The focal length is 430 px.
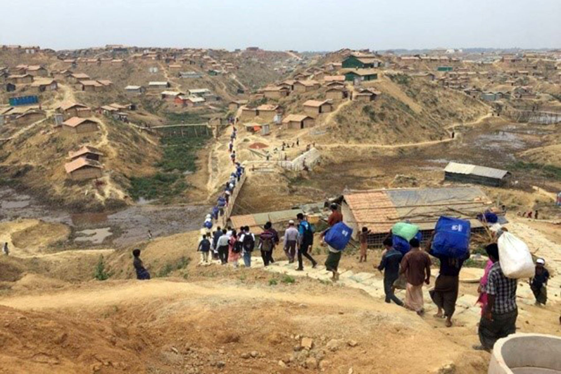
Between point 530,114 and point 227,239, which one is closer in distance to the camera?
point 227,239

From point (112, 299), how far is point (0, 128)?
51.2 m

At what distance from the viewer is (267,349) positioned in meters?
6.36

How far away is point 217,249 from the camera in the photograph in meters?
14.7

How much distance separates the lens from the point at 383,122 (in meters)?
54.5

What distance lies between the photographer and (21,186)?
131ft

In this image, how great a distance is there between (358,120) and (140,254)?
3763 centimetres

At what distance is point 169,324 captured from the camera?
7.21 meters

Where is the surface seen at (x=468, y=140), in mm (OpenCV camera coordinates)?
(25305, -6279, 57656)

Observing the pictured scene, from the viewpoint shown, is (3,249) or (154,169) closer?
(3,249)

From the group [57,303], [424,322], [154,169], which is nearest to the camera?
[424,322]

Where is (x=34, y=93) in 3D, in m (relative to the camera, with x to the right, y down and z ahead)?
(-34.77, -13.29, 60.53)

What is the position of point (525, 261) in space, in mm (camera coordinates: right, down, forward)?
(3232, 988, 5641)

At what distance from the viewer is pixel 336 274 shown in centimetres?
1084

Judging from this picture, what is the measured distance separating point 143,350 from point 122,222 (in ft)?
91.5

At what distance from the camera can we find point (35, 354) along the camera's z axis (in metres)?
4.94

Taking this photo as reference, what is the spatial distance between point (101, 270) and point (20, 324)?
1408 centimetres

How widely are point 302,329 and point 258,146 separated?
40.8 meters

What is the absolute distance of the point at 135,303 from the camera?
339 inches

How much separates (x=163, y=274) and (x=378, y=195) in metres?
10.3

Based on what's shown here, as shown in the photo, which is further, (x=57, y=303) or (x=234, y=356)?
(x=57, y=303)

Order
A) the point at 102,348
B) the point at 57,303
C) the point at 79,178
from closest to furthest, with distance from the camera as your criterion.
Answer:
the point at 102,348
the point at 57,303
the point at 79,178

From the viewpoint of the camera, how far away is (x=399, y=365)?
572 cm
